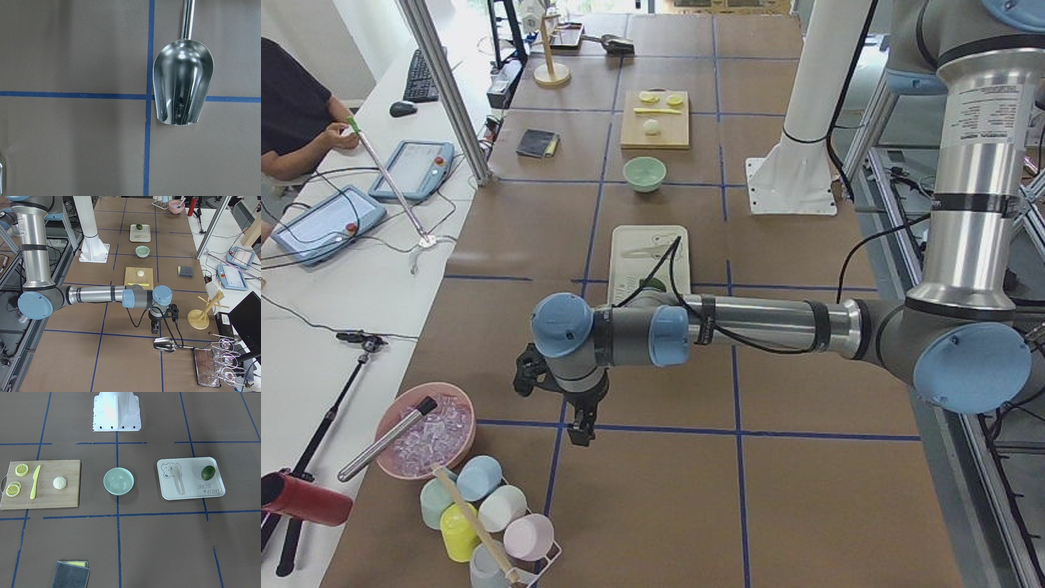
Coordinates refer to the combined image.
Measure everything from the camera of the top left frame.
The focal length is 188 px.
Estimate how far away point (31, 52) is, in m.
0.359
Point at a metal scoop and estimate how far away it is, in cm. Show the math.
Pixel: (182, 81)
Endpoints: (156, 57), (213, 69)
Size in the image = sqrt((213 - 156)**2 + (69 - 57)**2) = 58 px
Physical size ~ 9.4 cm
Depth = focal length * physical size / size in the image = 188 * 9.4 / 58 = 30.5 cm
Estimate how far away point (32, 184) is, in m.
0.363
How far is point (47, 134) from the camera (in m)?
0.360
